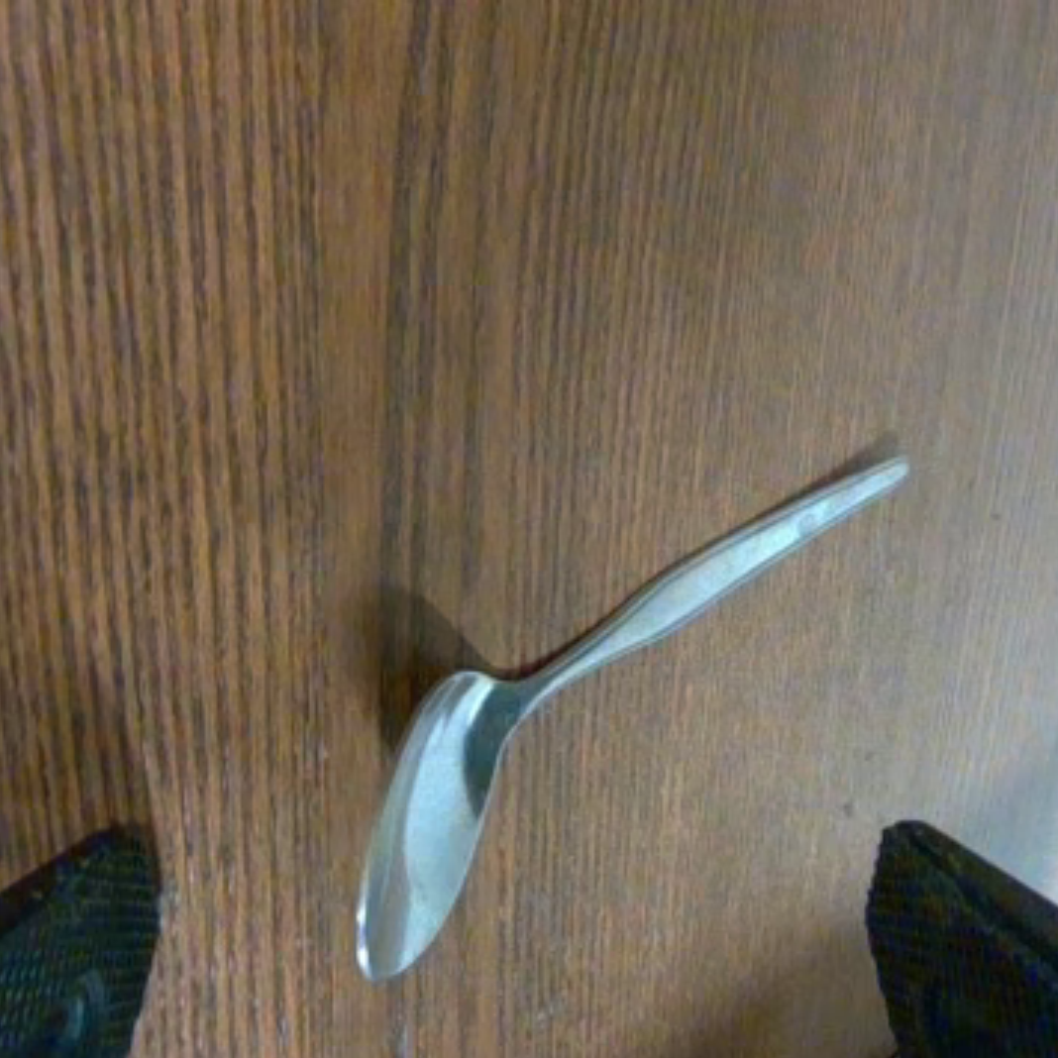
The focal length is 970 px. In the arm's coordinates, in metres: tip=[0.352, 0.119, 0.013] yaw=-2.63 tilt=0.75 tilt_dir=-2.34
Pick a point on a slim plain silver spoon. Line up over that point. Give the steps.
Slim plain silver spoon: pixel (476, 708)
Spot straight below the gripper: (354, 774)
Offset right in the image ≈ 0.018 m
Offset up in the image ≈ 0.004 m
Image right, in the arm's axes = (cos(yaw), sin(yaw)) = (cos(-2.63), sin(-2.63)) = (-0.872, -0.490)
Image up, in the arm's axes = (-sin(yaw), cos(yaw)) = (0.490, -0.872)
Move = offset right × image right + offset up × image up = 0.018 × (-0.872, -0.490) + 0.004 × (0.490, -0.872) = (-0.014, -0.012) m
Target = tip + move = (0.352, 0.119) + (-0.014, -0.012) = (0.338, 0.107) m
Length of the move = √((-0.014)² + (-0.012)²) = 0.018 m
Lined up already (within 0.02 m)? 0.018 < 0.02, so yes
